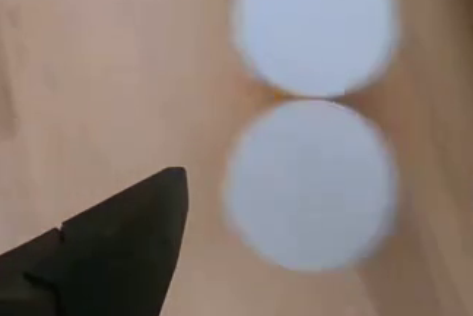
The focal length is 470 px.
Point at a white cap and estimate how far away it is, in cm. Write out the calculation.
Pixel: (313, 196)
Edges: (227, 185), (396, 185)
Apparent size = 396 − 227 = 169 px
Actual size ≈ 4.4 cm
Distance = focal length × actual size / apparent size = 470 × 4.4 / 169 = 12.2 cm
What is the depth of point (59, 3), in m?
0.190
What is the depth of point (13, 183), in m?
0.181
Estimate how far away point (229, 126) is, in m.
0.189
